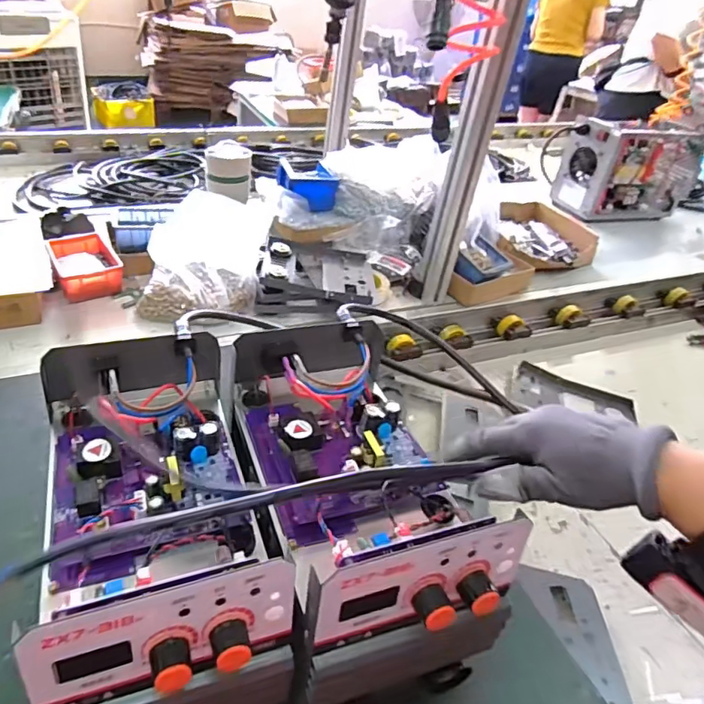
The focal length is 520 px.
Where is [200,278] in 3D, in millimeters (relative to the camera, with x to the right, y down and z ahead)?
(-231, -114, 749)

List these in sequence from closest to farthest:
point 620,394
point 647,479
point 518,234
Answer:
point 647,479 → point 620,394 → point 518,234

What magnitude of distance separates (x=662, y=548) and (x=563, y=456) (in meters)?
0.078

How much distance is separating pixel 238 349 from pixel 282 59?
216.3 cm

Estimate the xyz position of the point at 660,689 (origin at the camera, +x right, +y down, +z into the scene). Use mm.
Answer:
(291, 321, 596)

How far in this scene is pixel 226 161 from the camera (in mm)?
996

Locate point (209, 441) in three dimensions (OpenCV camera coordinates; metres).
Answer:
(-0.116, 0.069, 0.412)

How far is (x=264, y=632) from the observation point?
0.326m

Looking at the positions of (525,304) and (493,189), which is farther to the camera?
(493,189)

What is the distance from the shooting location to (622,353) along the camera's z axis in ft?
3.558

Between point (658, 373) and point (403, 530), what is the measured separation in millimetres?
845

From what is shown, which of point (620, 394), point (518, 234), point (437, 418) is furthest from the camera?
point (518, 234)

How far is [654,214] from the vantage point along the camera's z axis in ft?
4.778

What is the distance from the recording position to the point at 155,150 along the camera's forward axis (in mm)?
1459

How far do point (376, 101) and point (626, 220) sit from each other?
1.155m

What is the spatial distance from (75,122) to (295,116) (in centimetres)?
112.3

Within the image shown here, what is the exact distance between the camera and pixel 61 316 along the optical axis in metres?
0.758

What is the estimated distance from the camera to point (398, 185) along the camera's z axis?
1.086 m

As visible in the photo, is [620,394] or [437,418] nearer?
[437,418]

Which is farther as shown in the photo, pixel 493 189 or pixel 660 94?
pixel 660 94

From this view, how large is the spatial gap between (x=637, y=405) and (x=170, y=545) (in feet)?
2.721

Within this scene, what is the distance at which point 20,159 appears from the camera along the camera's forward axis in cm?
130.4

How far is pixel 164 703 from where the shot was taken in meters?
0.334
